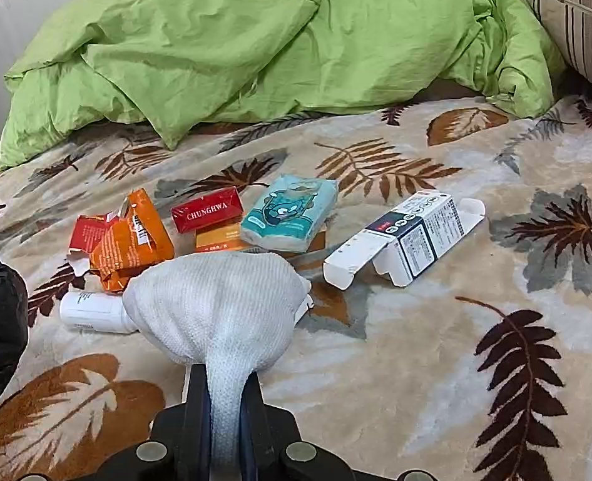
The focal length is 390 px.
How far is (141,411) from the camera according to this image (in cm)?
19.9

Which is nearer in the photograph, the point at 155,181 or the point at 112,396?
the point at 112,396

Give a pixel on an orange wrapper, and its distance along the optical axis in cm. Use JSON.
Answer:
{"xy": [132, 243], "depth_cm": 26.6}

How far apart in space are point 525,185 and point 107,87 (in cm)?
57.1

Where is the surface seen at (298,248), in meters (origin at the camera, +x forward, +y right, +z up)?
(0.264, 0.002, -0.005)

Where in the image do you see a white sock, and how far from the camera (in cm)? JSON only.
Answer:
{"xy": [217, 305], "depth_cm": 11.5}

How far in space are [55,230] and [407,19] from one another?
58.5 cm

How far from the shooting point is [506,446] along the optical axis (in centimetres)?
15.4

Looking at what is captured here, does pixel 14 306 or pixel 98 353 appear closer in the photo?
pixel 14 306

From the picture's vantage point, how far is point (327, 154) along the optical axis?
0.45m

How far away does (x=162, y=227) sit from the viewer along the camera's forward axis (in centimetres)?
27.6

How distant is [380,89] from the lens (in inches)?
21.34

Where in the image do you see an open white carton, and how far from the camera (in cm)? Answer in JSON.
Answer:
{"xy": [405, 236], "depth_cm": 25.5}

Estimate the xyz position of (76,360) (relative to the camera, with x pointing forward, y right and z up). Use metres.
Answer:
(0.235, -0.157, -0.087)

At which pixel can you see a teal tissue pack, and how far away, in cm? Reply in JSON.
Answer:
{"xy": [289, 211], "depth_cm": 28.3}

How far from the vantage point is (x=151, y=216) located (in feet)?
0.91

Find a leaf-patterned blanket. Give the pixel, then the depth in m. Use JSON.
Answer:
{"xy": [505, 374], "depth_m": 0.190}

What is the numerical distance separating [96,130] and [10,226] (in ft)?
0.87

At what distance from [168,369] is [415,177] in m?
0.29

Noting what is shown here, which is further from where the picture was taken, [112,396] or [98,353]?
[98,353]

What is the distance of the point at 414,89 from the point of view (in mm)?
547

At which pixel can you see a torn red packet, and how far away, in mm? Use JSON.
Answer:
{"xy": [89, 233], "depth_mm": 348}

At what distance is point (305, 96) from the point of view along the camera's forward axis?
1.866 ft
